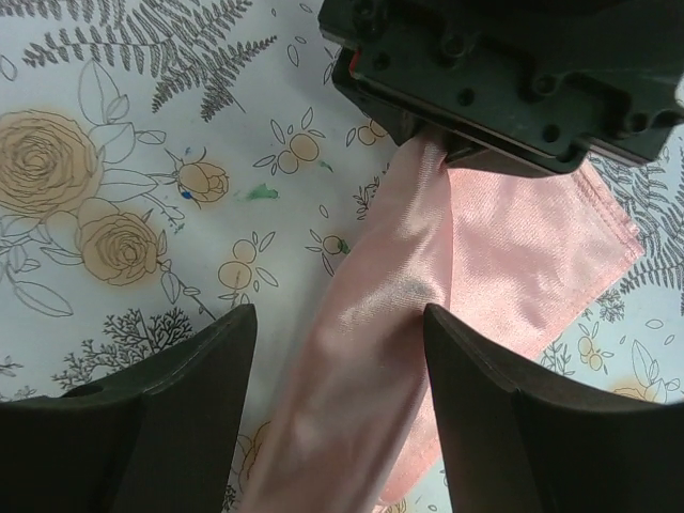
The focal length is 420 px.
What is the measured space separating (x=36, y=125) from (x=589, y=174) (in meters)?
0.25

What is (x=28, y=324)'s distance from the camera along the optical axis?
5.67 inches

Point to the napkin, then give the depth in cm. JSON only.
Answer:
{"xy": [501, 257], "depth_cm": 20.2}

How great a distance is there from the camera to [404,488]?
17.3 cm

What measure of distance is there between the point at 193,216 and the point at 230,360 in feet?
0.23

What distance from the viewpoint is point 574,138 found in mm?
91

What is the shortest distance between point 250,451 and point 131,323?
6.6cm

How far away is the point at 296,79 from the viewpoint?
0.590 feet

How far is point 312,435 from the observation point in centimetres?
15.0

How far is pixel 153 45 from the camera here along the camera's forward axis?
0.16 meters

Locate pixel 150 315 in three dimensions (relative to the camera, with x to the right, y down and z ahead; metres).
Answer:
(-0.071, 0.020, 0.155)

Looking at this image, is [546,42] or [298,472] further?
[298,472]

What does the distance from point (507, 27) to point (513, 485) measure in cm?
8.7

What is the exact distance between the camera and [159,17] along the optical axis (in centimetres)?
16.6

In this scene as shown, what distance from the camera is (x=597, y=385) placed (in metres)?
0.21

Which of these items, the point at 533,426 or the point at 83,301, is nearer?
the point at 533,426

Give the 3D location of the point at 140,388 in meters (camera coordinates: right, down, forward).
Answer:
(-0.037, 0.023, 0.077)

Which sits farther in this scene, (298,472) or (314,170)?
(314,170)
